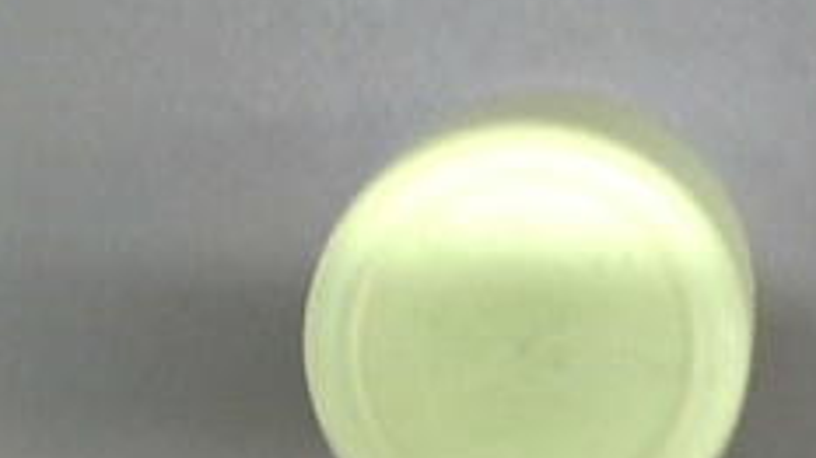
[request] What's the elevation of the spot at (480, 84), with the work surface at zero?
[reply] 0 millimeters
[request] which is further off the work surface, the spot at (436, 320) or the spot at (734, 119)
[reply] The spot at (436, 320)
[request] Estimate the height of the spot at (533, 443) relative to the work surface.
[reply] 83 millimeters
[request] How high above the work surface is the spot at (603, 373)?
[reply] 84 millimeters
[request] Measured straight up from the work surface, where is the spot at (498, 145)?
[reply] 82 millimeters
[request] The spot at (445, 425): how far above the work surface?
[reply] 83 millimeters
